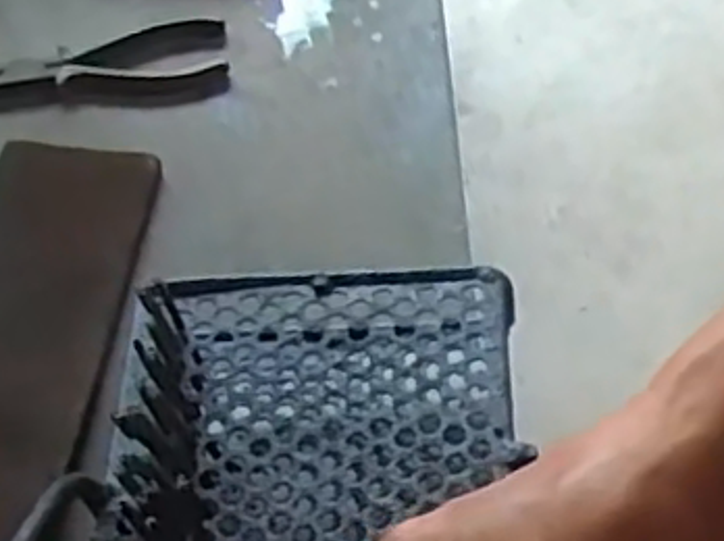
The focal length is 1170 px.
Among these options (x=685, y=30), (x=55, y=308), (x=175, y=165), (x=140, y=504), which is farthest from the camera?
(x=685, y=30)

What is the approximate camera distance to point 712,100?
1306 mm

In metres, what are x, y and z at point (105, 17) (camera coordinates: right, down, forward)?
(-0.150, -0.147, 0.685)

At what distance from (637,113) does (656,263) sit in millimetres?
200

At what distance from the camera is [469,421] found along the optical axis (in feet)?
1.371

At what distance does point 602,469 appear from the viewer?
0.292 metres

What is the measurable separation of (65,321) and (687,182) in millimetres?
857

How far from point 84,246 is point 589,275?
72.6 centimetres

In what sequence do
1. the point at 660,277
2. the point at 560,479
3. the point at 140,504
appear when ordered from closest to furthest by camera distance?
the point at 560,479 < the point at 140,504 < the point at 660,277

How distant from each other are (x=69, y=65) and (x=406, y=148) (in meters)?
0.202

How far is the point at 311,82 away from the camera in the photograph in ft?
2.142

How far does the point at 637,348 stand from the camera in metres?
1.129

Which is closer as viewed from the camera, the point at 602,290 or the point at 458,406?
the point at 458,406

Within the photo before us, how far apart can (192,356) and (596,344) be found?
759mm

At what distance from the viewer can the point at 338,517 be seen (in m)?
0.404

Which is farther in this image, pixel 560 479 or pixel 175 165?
pixel 175 165

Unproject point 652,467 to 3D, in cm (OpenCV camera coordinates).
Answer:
(7.2, 4.9, 28.9)

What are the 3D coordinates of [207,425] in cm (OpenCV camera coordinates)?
(-5.7, 5.7, 42.9)

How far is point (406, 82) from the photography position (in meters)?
0.644

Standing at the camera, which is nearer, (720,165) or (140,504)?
(140,504)

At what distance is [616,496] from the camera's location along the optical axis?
0.940 feet

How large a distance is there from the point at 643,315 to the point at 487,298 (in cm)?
74.2

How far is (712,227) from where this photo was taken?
3.967 ft
